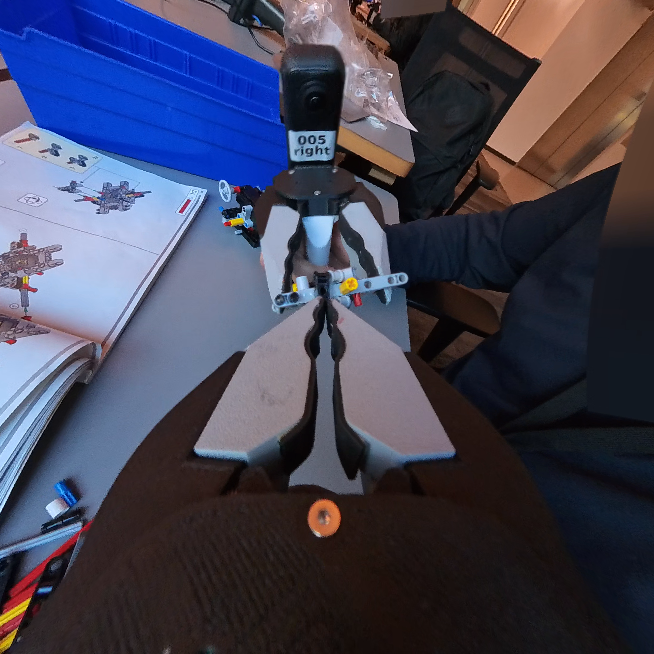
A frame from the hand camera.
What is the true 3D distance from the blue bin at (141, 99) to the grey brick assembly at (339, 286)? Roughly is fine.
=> 33 cm
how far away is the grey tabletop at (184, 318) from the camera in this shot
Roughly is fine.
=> 26 cm
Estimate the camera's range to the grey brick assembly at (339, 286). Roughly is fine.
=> 17 cm
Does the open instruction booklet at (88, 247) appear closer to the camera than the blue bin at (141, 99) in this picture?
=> yes
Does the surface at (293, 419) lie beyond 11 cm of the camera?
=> no
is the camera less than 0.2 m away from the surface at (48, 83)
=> no
